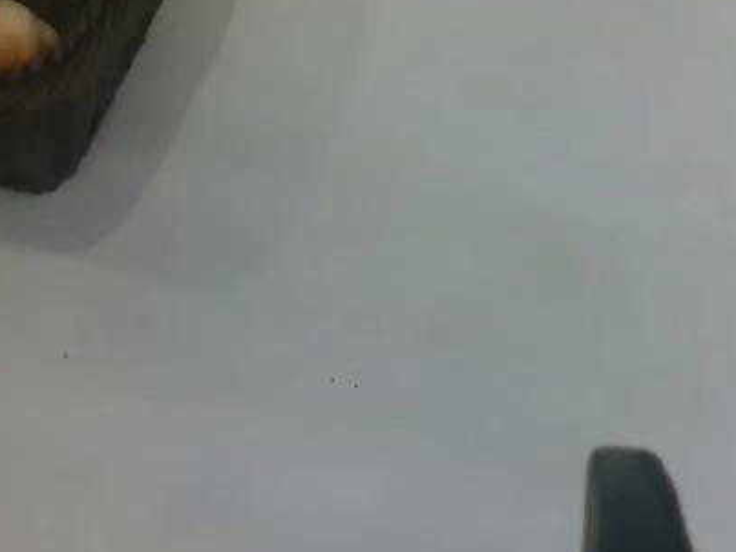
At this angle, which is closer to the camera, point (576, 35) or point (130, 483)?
point (130, 483)

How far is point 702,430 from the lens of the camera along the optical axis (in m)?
0.456

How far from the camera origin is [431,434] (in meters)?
0.445

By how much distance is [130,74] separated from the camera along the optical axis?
0.516 meters

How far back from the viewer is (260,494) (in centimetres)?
42.7

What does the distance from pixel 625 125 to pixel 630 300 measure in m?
0.096

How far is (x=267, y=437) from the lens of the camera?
1.437 ft

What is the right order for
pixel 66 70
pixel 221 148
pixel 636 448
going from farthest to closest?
pixel 221 148
pixel 636 448
pixel 66 70

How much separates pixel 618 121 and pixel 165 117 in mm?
213

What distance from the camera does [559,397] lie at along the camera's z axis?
457mm

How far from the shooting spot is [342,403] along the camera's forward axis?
0.448m

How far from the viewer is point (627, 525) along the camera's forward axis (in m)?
0.106

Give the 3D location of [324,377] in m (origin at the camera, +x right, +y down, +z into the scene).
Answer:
(-0.018, 0.041, 0.452)

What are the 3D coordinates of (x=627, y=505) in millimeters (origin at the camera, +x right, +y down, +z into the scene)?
(26, 23, 110)

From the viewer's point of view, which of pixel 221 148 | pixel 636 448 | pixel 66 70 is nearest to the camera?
pixel 66 70

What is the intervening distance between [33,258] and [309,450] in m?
0.141

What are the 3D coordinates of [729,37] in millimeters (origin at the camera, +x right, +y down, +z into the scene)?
(185, -122, 563)

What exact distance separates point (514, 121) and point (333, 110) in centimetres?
8.6

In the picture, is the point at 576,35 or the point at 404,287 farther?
the point at 576,35

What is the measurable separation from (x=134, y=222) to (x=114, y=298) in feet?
0.122

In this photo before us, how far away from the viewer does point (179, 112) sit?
50.8 cm

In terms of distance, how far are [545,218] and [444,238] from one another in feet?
0.159

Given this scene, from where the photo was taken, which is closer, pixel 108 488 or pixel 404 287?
pixel 108 488
